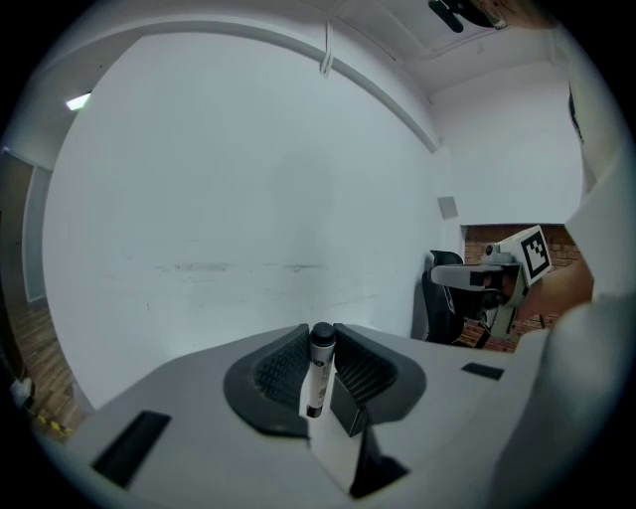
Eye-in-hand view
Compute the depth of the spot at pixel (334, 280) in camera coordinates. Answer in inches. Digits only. 21.4
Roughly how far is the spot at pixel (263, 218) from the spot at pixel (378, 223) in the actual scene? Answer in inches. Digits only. 19.7
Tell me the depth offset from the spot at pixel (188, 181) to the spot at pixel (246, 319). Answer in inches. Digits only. 3.9
